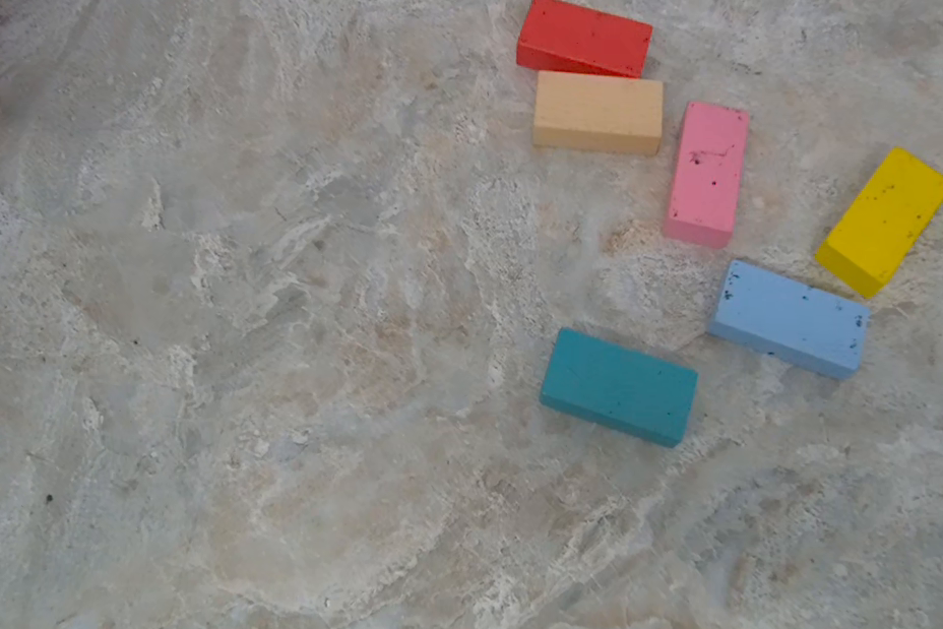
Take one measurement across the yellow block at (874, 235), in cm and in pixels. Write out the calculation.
Actual size: about 6.5 cm
Edges: (842, 280), (926, 164)
Apparent size = sqrt((926 - 842)^2 + (280 - 164)^2) = 143 px
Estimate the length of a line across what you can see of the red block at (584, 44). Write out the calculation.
Actual size: about 6.1 cm
Edges: (522, 29), (645, 59)
Apparent size = sqrt((645 - 522)^2 + (59 - 29)^2) = 127 px
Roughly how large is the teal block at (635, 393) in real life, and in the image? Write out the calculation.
Actual size: about 6.0 cm
Edges: (549, 364), (689, 412)
Apparent size = sqrt((689 - 549)^2 + (412 - 364)^2) = 148 px
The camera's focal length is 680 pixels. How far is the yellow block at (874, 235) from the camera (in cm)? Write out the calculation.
Distance from the camera = focal length * actual size / apparent size = 680 * 6.5 / 143 = 30.9 cm
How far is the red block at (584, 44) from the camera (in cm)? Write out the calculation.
Distance from the camera = focal length * actual size / apparent size = 680 * 6.1 / 127 = 32.7 cm
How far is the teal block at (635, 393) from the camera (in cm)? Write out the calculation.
Distance from the camera = focal length * actual size / apparent size = 680 * 6.0 / 148 = 27.6 cm
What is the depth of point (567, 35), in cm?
33.1
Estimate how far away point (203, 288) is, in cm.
30.4
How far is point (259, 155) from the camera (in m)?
0.324
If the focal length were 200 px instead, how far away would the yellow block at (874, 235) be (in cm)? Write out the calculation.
Distance from the camera = focal length * actual size / apparent size = 200 * 6.5 / 143 = 9.1 cm
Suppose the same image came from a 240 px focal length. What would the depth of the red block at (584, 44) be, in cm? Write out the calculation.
Distance from the camera = focal length * actual size / apparent size = 240 * 6.1 / 127 = 11.5 cm
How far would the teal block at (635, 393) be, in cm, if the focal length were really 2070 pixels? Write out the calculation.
Distance from the camera = focal length * actual size / apparent size = 2070 * 6.0 / 148 = 83.9 cm
